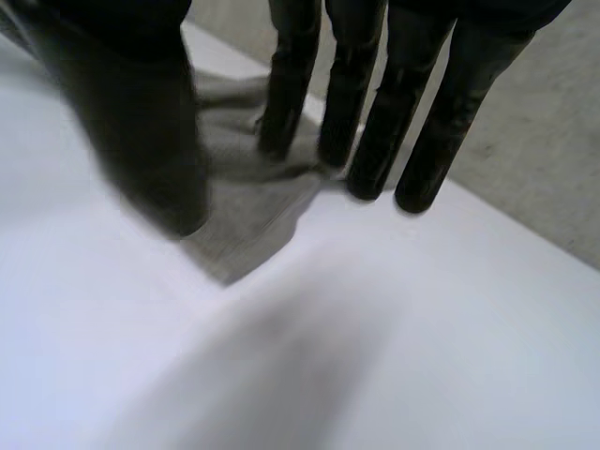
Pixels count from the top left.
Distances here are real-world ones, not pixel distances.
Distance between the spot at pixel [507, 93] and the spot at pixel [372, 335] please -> 0.486 meters
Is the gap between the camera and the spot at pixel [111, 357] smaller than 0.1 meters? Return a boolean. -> false
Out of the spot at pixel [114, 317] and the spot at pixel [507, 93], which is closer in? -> the spot at pixel [114, 317]
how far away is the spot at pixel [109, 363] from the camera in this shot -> 0.187 meters
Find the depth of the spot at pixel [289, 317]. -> 0.254 meters
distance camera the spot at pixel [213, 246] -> 0.280 meters
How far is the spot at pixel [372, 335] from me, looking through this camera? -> 0.269 meters
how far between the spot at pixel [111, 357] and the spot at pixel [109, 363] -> 0.003 meters
